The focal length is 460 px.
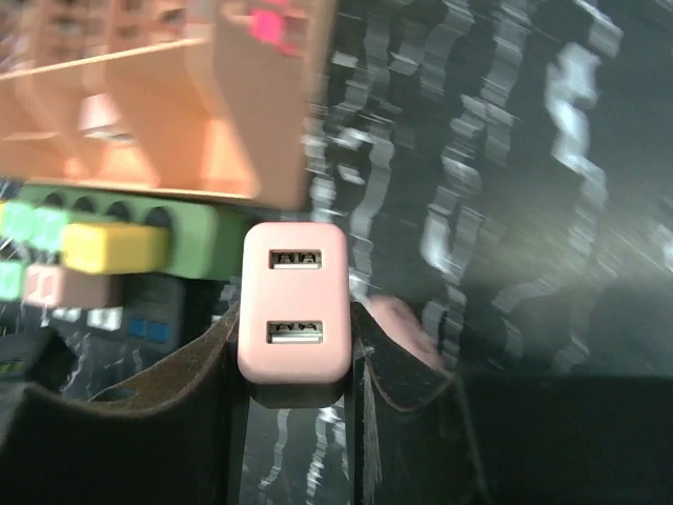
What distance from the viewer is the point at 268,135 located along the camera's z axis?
24.1cm

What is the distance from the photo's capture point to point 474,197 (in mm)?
219

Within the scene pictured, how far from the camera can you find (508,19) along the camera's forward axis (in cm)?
21.7

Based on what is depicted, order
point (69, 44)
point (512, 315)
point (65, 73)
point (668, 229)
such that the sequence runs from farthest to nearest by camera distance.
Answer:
point (69, 44)
point (65, 73)
point (512, 315)
point (668, 229)

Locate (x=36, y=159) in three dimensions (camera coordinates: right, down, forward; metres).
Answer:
(-0.244, -0.076, 0.361)

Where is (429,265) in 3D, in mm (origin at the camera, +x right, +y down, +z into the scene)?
(46, 7, 228)

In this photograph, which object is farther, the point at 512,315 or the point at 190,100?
the point at 190,100

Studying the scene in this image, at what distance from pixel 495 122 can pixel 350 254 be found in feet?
0.321

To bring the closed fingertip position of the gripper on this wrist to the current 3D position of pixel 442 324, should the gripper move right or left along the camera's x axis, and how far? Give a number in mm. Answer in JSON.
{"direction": "right", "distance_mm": 63}

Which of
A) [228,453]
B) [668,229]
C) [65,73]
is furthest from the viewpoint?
[65,73]

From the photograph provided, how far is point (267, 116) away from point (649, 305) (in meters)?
0.193

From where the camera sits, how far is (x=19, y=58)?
34.3 centimetres

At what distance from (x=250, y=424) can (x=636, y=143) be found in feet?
0.812

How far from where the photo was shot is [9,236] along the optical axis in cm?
29.8

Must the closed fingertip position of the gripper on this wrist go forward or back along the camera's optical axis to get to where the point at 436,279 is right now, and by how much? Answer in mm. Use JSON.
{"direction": "forward", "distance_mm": 76}

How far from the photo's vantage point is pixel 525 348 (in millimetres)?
202

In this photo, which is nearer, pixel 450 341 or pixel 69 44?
pixel 450 341

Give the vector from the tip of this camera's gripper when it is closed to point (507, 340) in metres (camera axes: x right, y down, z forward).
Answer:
(0.089, 0.020, 0.058)

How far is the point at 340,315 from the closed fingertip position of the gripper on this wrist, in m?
0.042

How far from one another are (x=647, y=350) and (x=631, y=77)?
0.364ft

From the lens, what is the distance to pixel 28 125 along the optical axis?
0.353 meters

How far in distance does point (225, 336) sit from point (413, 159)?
0.160 meters

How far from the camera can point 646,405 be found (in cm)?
3.4

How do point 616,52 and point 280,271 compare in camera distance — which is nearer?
point 280,271

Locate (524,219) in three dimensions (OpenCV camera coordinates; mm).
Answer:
(84, -15, 207)

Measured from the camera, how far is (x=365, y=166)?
0.823 feet

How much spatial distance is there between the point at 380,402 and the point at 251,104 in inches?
7.47
